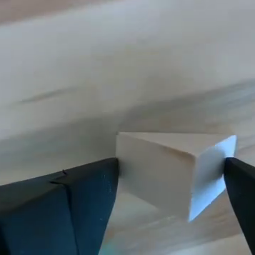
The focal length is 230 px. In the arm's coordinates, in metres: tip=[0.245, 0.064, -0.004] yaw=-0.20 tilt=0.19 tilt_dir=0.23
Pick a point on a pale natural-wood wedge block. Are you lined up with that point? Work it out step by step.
Pale natural-wood wedge block: pixel (173, 171)
Going straight down, the gripper lands at: (171, 169)
Offset right in the picture ~ -0.002 m
Offset up in the picture ~ 0.006 m
Picture right, in the arm's axes = (cos(yaw), sin(yaw)) = (cos(-0.20), sin(-0.20)) = (0.980, -0.199)
Picture up, in the arm's axes = (-sin(yaw), cos(yaw)) = (0.199, 0.980)
Move = offset right * picture right + offset up * picture up = -0.002 * (0.980, -0.199) + 0.006 * (0.199, 0.980) = (-0.001, 0.006) m
Goal = tip + move = (0.245, 0.064) + (-0.001, 0.006) = (0.244, 0.070) m
Distance to move = sqrt((-0.001)**2 + 0.006**2) = 0.006 m
Lined up (within 0.02 m)? 0.006 < 0.02, so yes
